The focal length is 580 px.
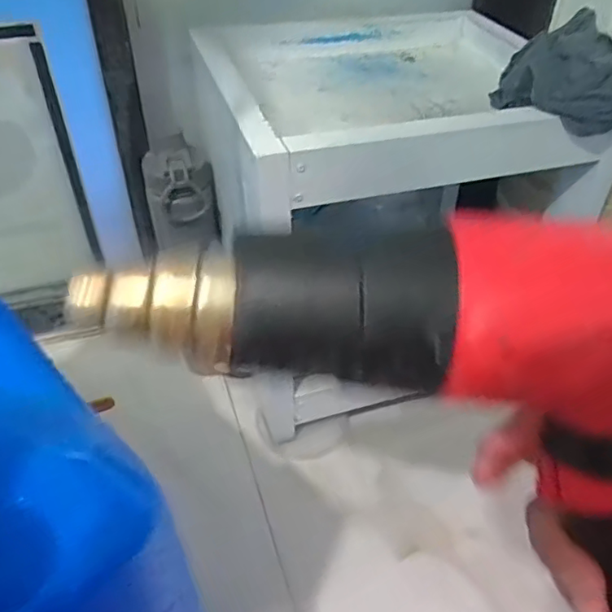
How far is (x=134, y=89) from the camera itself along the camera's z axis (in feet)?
2.050

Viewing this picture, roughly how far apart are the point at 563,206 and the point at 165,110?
0.456 metres

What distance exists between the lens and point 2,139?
62.6 cm

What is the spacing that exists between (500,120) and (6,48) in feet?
1.535

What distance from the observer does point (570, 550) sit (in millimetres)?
232

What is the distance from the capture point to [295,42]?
662 millimetres

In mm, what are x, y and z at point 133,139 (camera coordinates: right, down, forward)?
(-189, -183, 651)

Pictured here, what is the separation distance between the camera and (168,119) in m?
0.684

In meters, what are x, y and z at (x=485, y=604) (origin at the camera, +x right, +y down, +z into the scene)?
(0.172, 0.285, 0.540)

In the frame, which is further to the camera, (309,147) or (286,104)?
(286,104)

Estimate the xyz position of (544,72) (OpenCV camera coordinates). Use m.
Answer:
(0.205, -0.201, 0.497)

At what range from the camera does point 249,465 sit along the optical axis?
0.651 m

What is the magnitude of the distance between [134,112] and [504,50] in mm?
424

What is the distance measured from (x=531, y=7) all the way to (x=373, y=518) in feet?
2.084

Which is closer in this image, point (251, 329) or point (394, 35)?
point (251, 329)

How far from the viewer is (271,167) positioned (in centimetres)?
43.7

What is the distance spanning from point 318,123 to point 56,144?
294 mm

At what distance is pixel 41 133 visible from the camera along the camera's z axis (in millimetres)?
631

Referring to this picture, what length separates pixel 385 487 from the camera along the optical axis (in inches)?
24.41

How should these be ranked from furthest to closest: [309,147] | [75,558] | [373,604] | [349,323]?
[373,604] > [309,147] > [75,558] > [349,323]

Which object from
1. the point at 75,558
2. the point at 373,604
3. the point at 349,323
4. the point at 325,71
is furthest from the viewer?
the point at 325,71

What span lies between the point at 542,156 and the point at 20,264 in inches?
23.73

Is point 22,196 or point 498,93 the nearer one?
point 498,93
